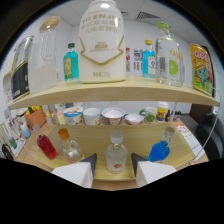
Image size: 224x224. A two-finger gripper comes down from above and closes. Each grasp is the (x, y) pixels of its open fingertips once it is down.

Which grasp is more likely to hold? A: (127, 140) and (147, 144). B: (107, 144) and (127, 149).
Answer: B

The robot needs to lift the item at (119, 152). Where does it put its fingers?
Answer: [[104, 150], [129, 150]]

